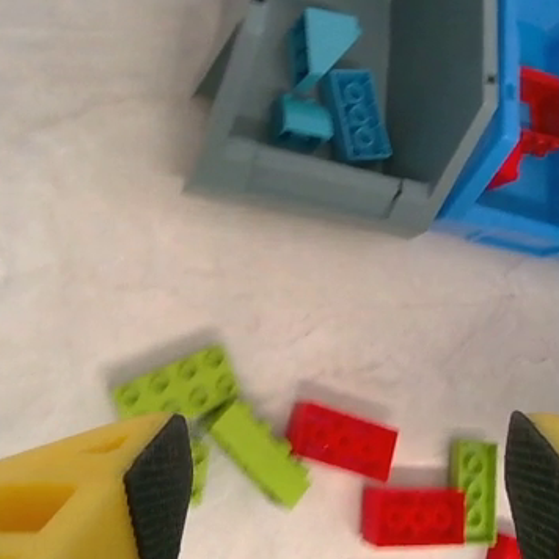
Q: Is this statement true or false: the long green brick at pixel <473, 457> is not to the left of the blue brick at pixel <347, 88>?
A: true
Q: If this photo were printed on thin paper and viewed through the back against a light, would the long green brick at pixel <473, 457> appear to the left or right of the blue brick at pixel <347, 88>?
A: left
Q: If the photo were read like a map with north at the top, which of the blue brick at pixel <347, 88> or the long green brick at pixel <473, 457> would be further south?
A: the long green brick
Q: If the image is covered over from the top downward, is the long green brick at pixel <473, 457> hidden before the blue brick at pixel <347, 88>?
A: no
